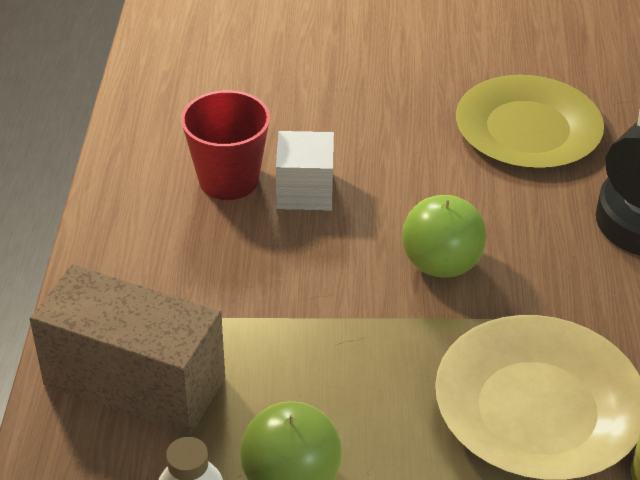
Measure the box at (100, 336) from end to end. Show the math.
Physical span ≈ 17.6 cm
Edges: (33, 313), (223, 379)
Span in pixels = √((223 - 33)² + (379 - 313)²) = 201 px
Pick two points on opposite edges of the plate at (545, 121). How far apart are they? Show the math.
Physical span ≈ 15.8 cm
Edges: (457, 121), (602, 121)
Span in pixels = 602 - 457 = 145 px
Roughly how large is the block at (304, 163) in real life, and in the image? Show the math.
Physical span ≈ 7.9 cm
Edges: (303, 209), (305, 132)
Span in pixels = √((305 - 303)² + (209 - 132)²) = 77 px
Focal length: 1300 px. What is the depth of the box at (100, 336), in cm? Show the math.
Depth = focal length × physical span / span in pixels = 1300 × 17.6 / 201 = 113.8 cm
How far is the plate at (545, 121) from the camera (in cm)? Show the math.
Depth = focal length × physical span / span in pixels = 1300 × 15.8 / 145 = 141.7 cm
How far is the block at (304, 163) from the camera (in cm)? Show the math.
Depth = focal length × physical span / span in pixels = 1300 × 7.9 / 77 = 133.4 cm
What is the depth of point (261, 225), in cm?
131.7
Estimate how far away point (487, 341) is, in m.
1.185
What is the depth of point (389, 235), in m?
1.309
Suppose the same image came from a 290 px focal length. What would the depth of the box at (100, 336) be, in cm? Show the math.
Depth = focal length × physical span / span in pixels = 290 × 17.6 / 201 = 25.4 cm
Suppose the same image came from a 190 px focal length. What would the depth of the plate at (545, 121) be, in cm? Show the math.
Depth = focal length × physical span / span in pixels = 190 × 15.8 / 145 = 20.7 cm
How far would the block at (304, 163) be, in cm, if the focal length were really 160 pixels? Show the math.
Depth = focal length × physical span / span in pixels = 160 × 7.9 / 77 = 16.4 cm
